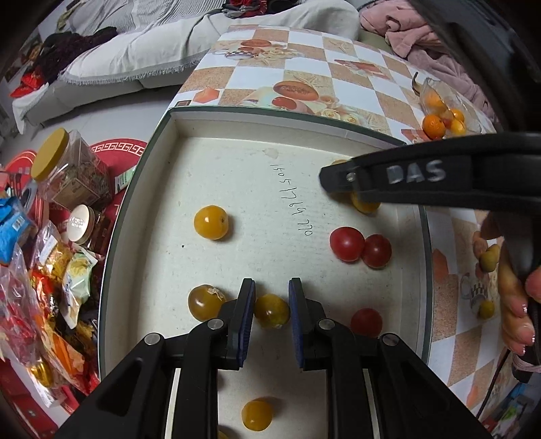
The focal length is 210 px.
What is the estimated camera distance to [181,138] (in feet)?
0.546

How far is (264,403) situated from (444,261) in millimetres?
198

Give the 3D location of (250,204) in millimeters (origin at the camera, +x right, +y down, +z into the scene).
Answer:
(-16, -19, 149)

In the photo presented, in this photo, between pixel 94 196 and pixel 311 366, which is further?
pixel 94 196

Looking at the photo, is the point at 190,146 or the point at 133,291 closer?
the point at 133,291

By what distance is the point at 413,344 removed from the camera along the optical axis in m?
0.108

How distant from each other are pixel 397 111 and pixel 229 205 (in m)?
0.262

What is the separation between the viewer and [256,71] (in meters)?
0.215

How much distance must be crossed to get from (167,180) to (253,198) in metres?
0.074

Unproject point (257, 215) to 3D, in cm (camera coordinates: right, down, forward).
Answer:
(-1.1, -1.0, 14.6)

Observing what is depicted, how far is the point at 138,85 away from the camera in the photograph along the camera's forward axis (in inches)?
28.83

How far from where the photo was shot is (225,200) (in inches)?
5.85

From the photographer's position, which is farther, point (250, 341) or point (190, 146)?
point (190, 146)

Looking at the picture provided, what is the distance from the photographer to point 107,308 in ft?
0.301

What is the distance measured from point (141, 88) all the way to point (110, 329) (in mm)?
1240

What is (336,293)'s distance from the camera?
13.3cm

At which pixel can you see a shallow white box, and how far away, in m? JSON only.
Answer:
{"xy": [236, 128], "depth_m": 0.160}

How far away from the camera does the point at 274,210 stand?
0.488ft

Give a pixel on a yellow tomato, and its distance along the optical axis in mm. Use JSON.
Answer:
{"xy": [271, 310], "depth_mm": 109}
